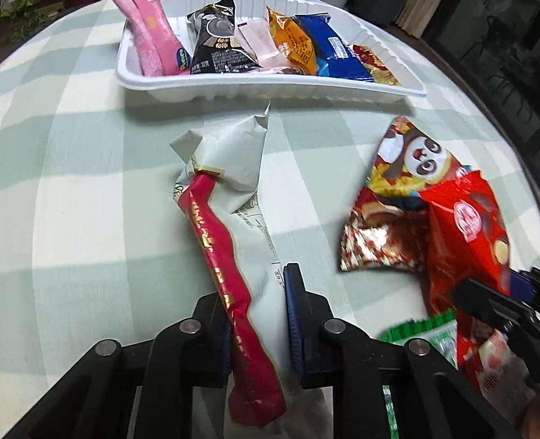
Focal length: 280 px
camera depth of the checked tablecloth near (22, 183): 0.119 meters.
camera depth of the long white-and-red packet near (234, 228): 0.108 meters.
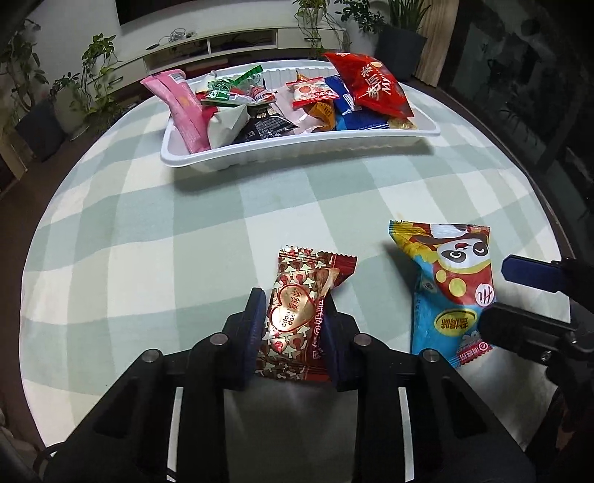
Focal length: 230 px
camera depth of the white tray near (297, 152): 0.183 meters.
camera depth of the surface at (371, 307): 0.126 meters.
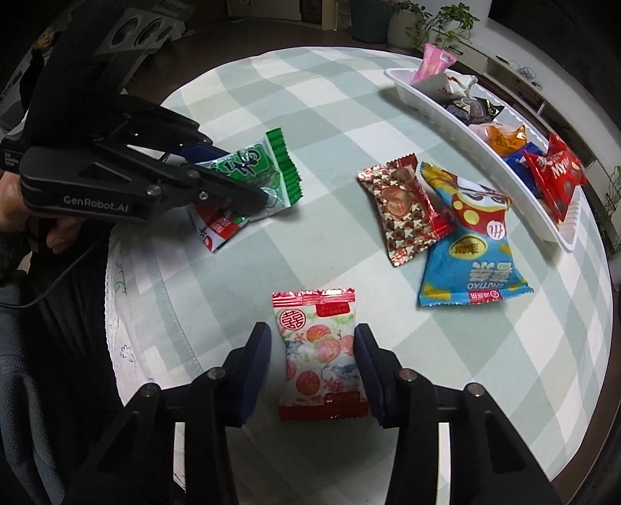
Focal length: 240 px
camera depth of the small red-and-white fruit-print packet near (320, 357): 0.114 meters.
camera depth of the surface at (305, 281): 0.135 meters.
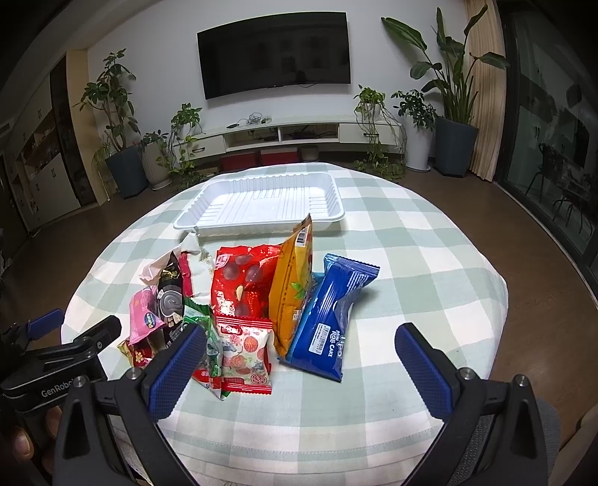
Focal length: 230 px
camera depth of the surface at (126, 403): 0.044 meters.
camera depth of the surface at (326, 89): 1.651 meters.
